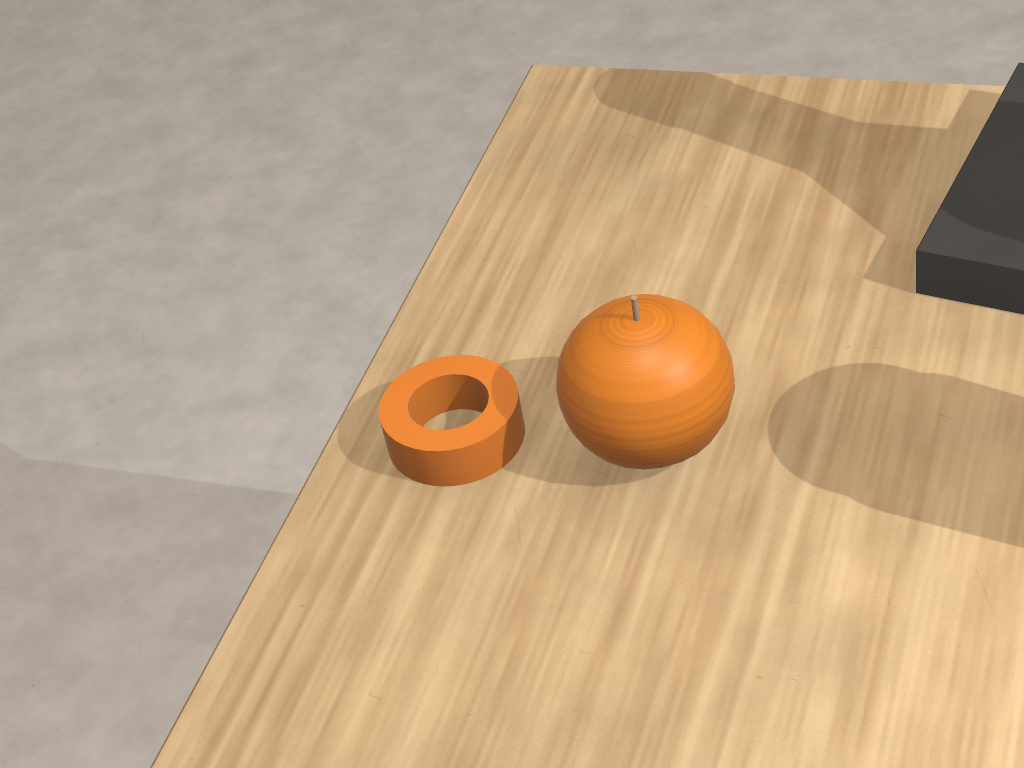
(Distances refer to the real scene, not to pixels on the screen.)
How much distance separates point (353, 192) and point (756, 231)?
159.6 cm

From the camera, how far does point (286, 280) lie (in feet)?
7.272

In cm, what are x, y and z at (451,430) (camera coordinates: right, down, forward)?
(-2.3, 1.8, 68.8)

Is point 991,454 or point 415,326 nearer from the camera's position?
point 991,454

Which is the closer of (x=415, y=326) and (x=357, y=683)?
(x=357, y=683)

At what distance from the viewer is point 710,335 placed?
65.8 cm

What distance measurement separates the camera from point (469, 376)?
2.329 feet

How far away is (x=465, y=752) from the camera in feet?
1.960

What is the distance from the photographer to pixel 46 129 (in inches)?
101.04

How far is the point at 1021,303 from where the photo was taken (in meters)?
0.713

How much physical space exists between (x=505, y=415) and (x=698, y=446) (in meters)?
0.077

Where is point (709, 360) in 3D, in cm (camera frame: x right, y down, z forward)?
(7.1, -0.8, 65.1)

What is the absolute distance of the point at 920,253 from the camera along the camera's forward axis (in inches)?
28.38

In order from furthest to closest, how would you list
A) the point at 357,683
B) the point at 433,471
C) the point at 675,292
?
the point at 675,292
the point at 433,471
the point at 357,683

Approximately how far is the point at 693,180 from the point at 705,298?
8.5 cm

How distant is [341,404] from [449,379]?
1326mm

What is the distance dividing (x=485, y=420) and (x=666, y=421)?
79 millimetres

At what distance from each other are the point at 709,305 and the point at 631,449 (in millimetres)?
119

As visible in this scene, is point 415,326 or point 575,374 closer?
point 575,374

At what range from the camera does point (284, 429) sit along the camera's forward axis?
201.1 centimetres

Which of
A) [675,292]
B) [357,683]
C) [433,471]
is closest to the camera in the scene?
[357,683]

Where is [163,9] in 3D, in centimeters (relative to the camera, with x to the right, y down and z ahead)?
(-53.8, -57.8, 278.1)

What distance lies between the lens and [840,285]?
74.7cm
